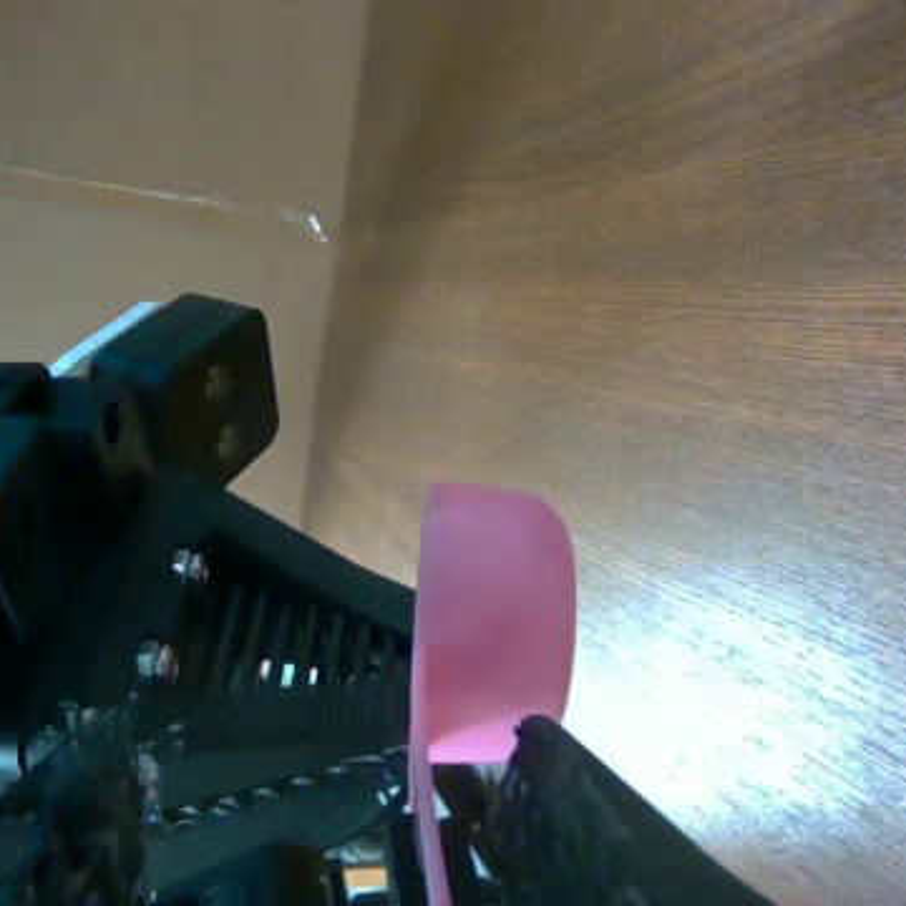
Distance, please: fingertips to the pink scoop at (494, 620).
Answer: 3.2 cm
